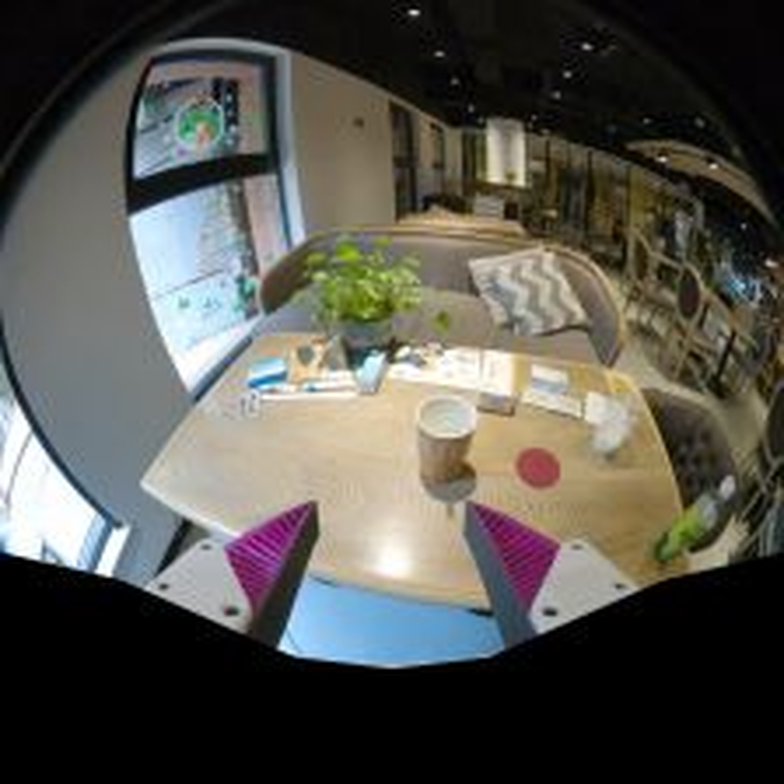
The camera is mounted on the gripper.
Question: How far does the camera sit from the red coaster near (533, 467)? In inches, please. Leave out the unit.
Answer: 20.0

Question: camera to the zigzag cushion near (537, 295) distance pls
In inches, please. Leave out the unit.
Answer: 48.8

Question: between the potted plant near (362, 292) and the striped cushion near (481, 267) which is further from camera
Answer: striped cushion

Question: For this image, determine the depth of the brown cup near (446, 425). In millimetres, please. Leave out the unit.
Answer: 499

